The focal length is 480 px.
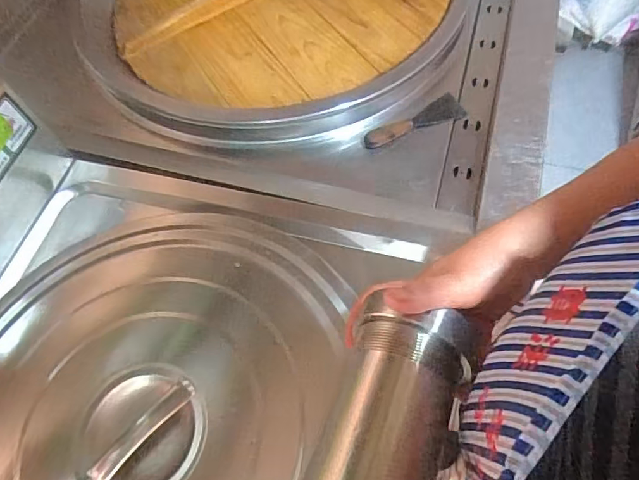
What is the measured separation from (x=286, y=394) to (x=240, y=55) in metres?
0.615

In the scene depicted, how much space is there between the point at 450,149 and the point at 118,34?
671mm

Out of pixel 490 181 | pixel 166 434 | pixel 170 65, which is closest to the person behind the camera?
pixel 166 434

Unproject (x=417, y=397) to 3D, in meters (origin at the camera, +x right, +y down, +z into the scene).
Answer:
(0.060, 0.094, 0.295)

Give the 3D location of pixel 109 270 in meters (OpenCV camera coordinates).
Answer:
(-0.248, 0.035, 0.589)

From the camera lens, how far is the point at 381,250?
0.648 metres

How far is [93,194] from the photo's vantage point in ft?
2.400

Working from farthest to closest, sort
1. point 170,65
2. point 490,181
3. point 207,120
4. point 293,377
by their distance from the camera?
point 170,65, point 207,120, point 490,181, point 293,377

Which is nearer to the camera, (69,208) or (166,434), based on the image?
(166,434)

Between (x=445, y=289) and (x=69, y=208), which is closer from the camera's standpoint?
(x=445, y=289)

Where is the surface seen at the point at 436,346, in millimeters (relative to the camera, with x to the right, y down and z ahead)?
(73, 65, 301)

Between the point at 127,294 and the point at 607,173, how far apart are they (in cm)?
51.0

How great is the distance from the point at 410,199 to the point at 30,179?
581mm

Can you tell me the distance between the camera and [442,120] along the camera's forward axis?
0.826m

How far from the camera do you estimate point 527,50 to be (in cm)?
82.4

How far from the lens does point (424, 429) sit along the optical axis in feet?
0.966

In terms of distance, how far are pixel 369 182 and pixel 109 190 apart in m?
0.393

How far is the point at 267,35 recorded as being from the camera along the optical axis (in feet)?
2.938

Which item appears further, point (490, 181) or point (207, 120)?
point (207, 120)

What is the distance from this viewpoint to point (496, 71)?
867 millimetres

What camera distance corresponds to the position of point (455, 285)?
0.308 meters

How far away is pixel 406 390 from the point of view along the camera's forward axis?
0.294 m

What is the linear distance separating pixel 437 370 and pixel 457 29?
775mm
